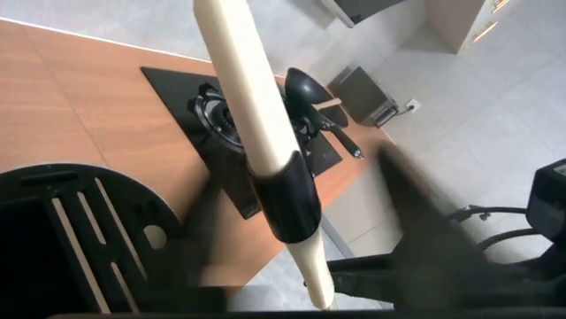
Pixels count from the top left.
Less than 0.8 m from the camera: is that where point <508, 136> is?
no
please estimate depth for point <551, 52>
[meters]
1.49
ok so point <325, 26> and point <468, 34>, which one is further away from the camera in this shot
point <468, 34>
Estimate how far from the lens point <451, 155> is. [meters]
1.83
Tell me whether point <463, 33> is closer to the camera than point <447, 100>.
yes
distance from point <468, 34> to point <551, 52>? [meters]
0.51
